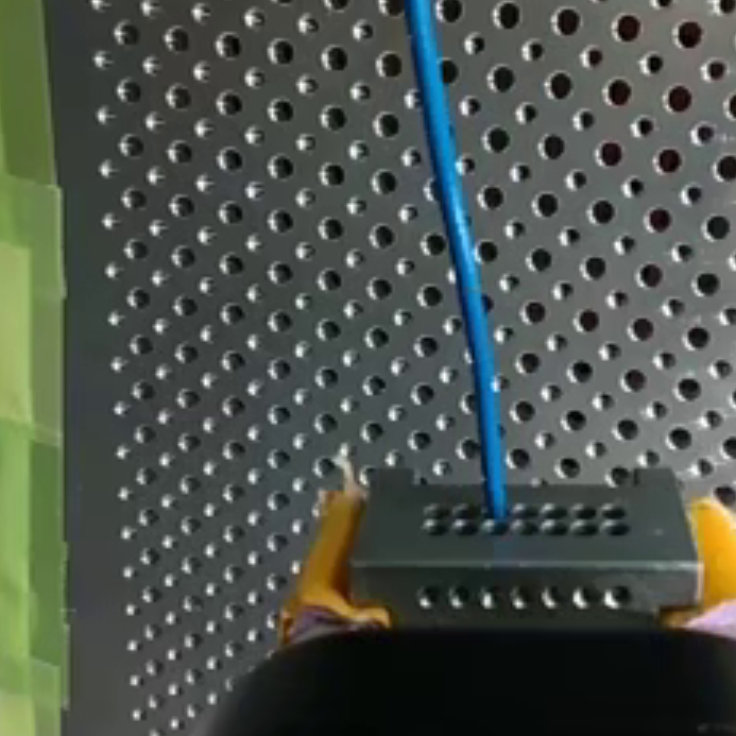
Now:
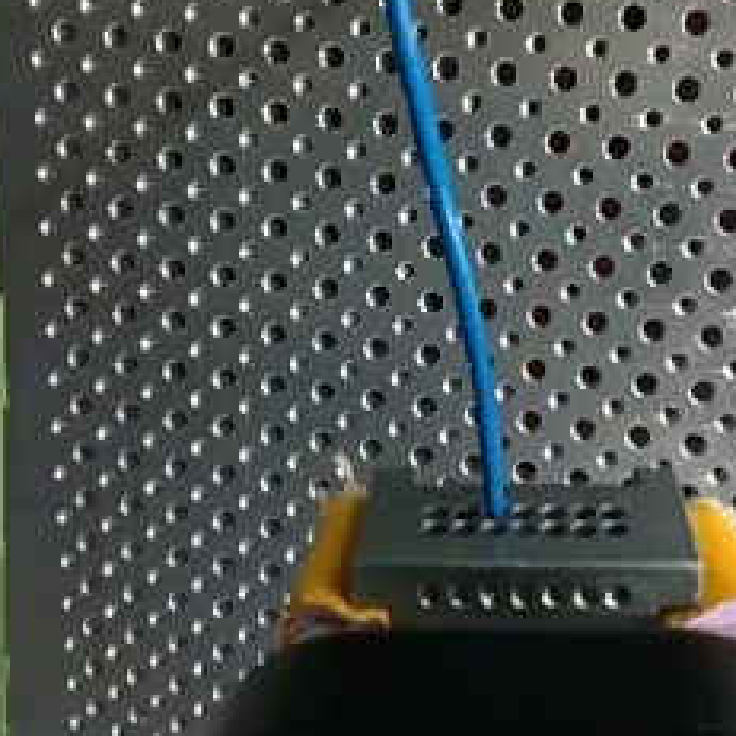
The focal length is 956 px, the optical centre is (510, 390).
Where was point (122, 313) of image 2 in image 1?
[179, 205]
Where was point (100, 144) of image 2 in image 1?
[157, 29]
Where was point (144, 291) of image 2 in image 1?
[201, 183]
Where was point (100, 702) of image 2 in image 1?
[156, 592]
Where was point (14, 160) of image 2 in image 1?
[71, 46]
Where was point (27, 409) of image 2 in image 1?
[84, 301]
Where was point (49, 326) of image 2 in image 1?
[106, 217]
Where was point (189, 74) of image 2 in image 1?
out of view
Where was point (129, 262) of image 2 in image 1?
[185, 153]
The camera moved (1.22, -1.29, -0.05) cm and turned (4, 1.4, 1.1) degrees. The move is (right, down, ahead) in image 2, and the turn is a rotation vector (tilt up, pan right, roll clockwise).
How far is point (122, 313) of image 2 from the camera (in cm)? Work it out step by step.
In image 1: (179, 205)
Lens distortion: small
With the camera's turn undone = (179, 205) rotated by (-4, -1.4, -1.1) degrees = (153, 279)
Disparity in y = 279 - 313 = -34 px
Pixels from centre = 279 - 390 = -111 px
Depth = (focal length × move down - pixels from centre × move ahead) / disparity = (956 × (-1.29) - (-111) × (-0.05)) / (-34) = (-1233.24 - 5.55) / (-34) = -1238.79 / (-34) = 36.4 cm
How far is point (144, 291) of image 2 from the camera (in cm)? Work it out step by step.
In image 1: (201, 183)
Lens distortion: small
With the camera's turn undone = (201, 183) rotated by (-4, -1.4, -1.1) degrees = (176, 257)
Disparity in y = 257 - 291 = -34 px
Pixels from centre = 257 - 390 = -133 px
Depth = (focal length × move down - pixels from centre × move ahead) / disparity = (956 × (-1.29) - (-133) × (-0.05)) / (-34) = (-1233.24 - 6.65) / (-34) = -1239.89 / (-34) = 36.5 cm
